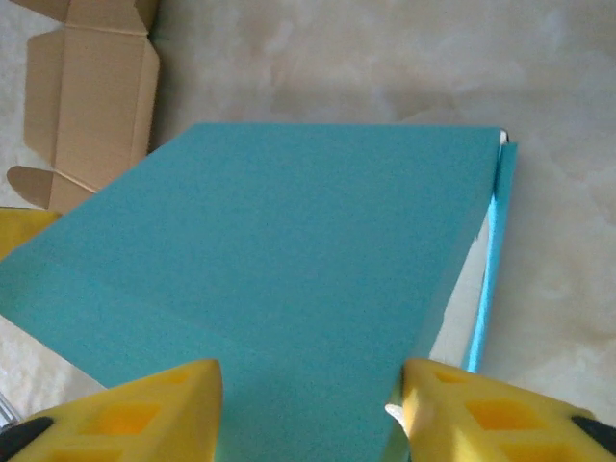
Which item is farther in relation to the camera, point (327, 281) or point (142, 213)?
point (142, 213)

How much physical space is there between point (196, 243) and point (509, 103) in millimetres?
159

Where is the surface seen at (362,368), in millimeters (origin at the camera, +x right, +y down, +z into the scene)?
(14, 33, 95)

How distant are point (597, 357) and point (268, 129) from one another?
198mm

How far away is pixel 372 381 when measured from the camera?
9.2 cm

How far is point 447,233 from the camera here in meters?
0.125

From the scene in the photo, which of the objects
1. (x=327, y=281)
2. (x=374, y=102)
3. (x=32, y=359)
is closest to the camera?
(x=327, y=281)

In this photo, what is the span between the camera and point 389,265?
0.391ft

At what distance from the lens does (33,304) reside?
0.147 m

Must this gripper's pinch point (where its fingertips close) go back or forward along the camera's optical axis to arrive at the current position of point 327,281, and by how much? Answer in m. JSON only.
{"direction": "forward", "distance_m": 0.026}

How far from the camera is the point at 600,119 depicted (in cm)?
16.3

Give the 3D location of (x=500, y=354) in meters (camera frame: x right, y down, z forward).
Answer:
(0.096, 0.060, 0.188)

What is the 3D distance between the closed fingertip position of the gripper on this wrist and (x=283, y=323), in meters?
0.021

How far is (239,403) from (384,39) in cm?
20.2

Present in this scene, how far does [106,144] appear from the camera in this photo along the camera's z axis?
361mm

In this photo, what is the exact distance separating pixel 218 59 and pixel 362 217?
8.22 inches

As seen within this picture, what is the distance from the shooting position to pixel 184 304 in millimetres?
126

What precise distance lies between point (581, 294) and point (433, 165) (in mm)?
91

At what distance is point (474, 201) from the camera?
0.448 ft

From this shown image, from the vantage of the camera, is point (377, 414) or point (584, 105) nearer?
point (377, 414)

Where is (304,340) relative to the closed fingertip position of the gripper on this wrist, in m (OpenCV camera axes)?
(-0.002, -0.006, 0.011)

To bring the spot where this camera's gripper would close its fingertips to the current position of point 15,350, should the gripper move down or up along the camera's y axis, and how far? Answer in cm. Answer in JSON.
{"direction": "down", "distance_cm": 12.0}

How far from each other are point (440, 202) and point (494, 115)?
0.261 feet

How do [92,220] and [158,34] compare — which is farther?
[158,34]

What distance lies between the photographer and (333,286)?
0.385ft

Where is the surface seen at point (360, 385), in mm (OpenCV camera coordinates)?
(13, 37, 92)

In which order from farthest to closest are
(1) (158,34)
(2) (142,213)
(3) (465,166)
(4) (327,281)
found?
1. (1) (158,34)
2. (2) (142,213)
3. (3) (465,166)
4. (4) (327,281)
